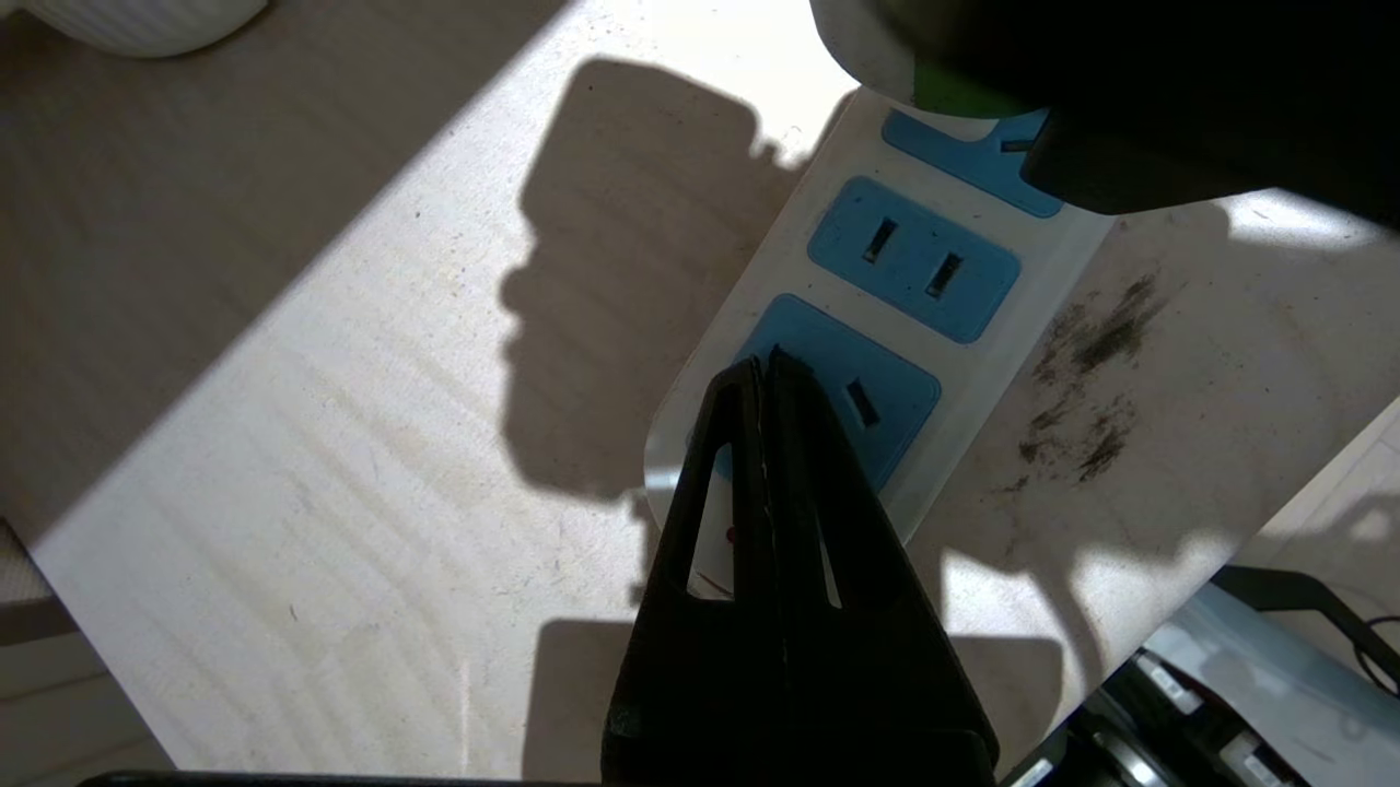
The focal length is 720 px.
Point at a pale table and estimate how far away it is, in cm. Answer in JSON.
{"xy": [328, 458], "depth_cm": 18.3}
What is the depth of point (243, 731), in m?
0.176
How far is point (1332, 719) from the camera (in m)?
0.511
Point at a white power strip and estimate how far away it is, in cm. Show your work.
Position in the image: (975, 362)
Edges: (753, 257), (995, 403)
Apparent span = √((995 − 753)² + (403 − 257)²) = 283 px
True span ≈ 5.1 cm
Distance = focal length × true span / apparent span = 720 × 5.1 / 283 = 13.0 cm
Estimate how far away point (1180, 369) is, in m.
0.147
